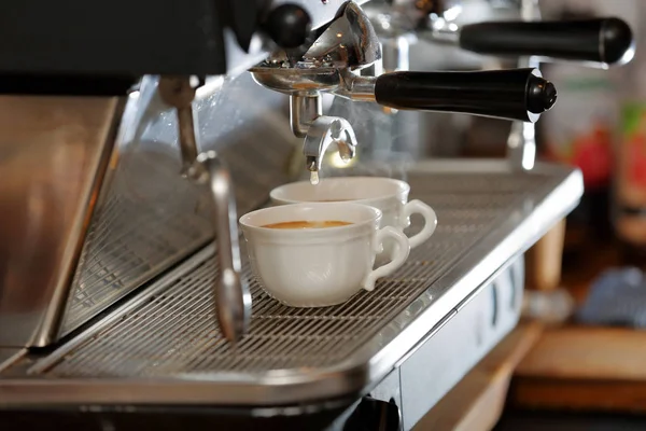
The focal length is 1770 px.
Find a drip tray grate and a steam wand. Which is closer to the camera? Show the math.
Drip tray grate: at (310, 329), depth ≈ 112.6 cm
Steam wand: at (221, 208), depth ≈ 99.6 cm
Compare the depths: 99.6 < 112.6
Closer: steam wand
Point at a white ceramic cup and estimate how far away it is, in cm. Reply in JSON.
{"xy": [320, 252], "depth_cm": 114.1}
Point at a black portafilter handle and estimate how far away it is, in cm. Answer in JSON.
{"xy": [469, 92], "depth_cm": 111.6}
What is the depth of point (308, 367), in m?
1.04
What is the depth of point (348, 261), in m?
1.16
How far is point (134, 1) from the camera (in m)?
1.01
